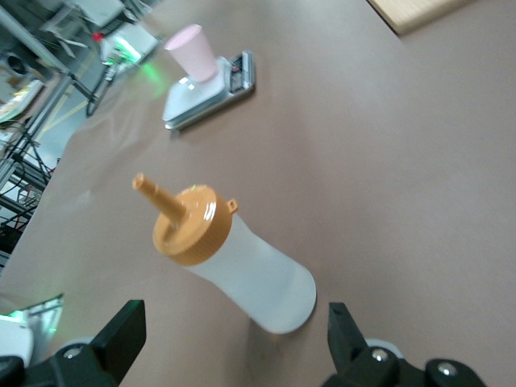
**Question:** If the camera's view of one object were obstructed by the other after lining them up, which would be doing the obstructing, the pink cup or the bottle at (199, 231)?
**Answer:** the bottle

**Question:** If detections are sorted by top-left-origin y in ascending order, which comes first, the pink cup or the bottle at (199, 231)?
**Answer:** the pink cup

